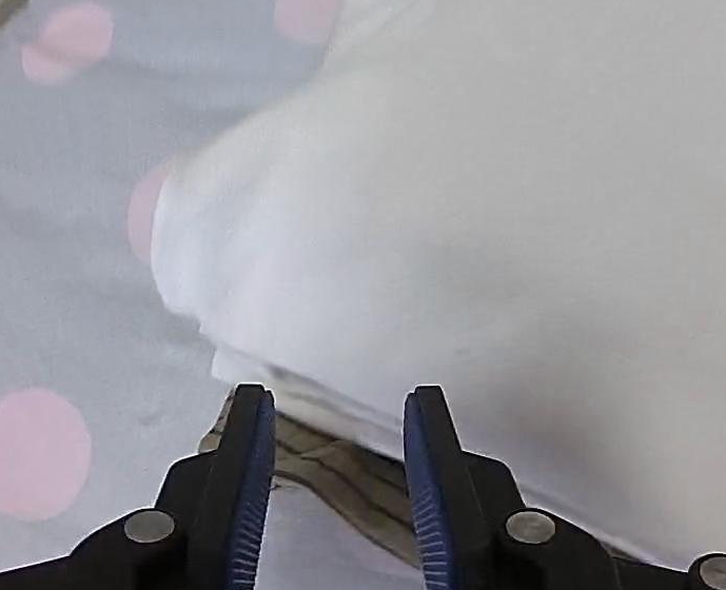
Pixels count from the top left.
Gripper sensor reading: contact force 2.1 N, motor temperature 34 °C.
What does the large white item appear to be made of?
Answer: It appears to be made of soft fabric.
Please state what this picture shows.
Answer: The picture shows a robotic gripper positioned near the edge of a white cloth that rests on a dotted fabric surface.
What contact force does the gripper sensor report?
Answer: 2.1 N
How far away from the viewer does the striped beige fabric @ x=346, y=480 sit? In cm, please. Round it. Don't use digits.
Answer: twenty-one centimetres
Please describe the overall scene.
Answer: A large white piece of cloth lies over a pale grey surface decorated with pink dots. A brownish striped material is partly visible beneath its lower edge. Two black gripper fingers with blue inner pads extend into the view from the bottom.
